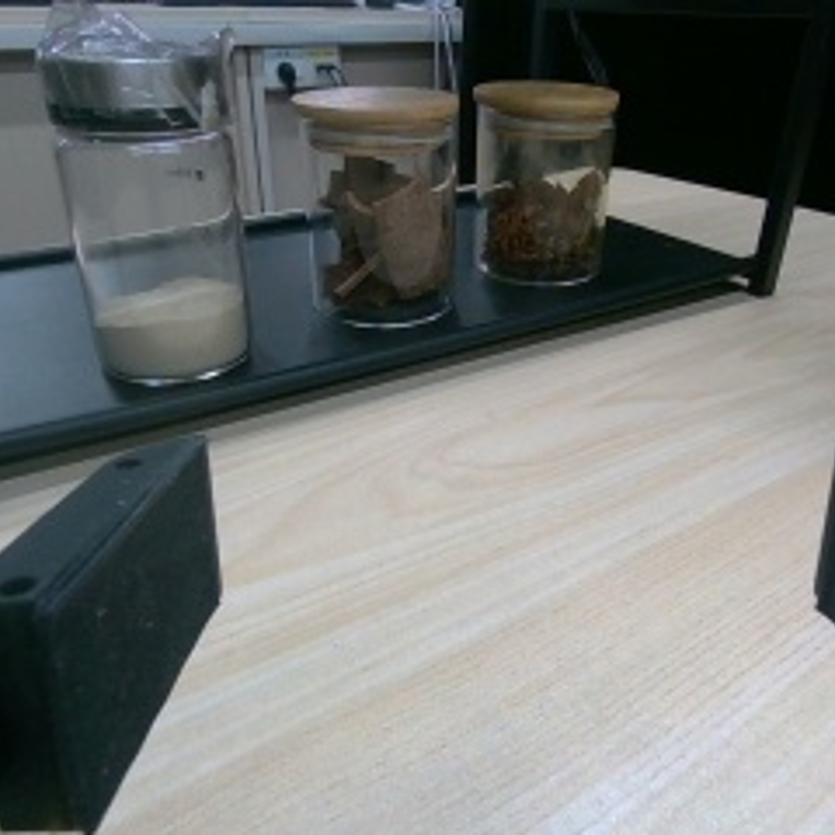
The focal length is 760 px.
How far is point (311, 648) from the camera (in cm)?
17.5
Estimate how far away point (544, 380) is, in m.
0.301
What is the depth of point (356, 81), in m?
1.733
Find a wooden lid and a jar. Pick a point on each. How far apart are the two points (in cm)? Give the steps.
Wooden lid: at (346, 109), depth: about 27.8 cm
Jar: at (544, 120), depth: about 32.8 cm
Gap in the image plane: about 8.1 cm
Depth gap = 32.8 - 27.8 = 5.0 cm
Distance = sqrt(gap in the image plane^2 + depth gap^2) = sqrt(8.1^2 + 5.0^2) = 9.5 cm
